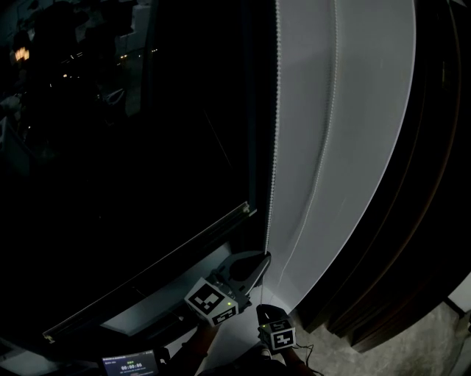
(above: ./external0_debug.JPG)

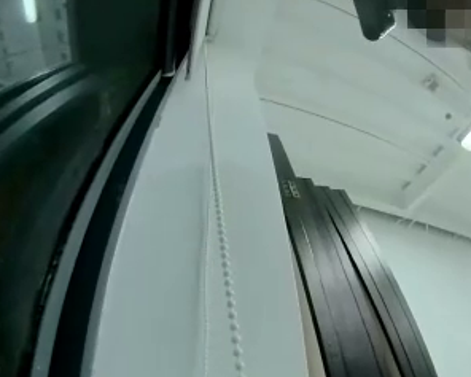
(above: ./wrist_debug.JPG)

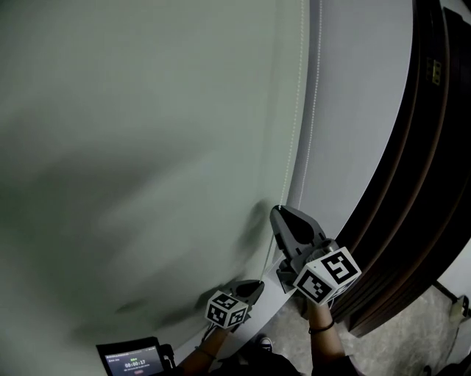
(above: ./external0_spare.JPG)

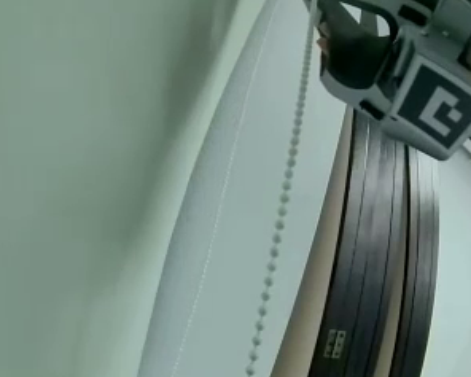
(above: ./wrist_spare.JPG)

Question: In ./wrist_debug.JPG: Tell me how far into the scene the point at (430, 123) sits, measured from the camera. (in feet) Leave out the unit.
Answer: 5.9

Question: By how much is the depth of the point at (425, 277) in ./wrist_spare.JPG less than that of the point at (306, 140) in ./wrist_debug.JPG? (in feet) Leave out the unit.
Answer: 4.6

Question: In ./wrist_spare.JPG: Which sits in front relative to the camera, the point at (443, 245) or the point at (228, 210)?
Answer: point at (228, 210)

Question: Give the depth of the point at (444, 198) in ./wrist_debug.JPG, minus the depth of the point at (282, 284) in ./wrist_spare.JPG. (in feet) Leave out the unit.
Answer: 6.6

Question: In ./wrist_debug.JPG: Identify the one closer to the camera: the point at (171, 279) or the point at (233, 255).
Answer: point at (171, 279)

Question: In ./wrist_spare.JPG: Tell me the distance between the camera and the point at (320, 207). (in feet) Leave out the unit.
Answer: 1.1

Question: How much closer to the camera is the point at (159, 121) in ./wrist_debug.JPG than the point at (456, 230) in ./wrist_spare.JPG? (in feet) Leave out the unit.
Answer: 4.0

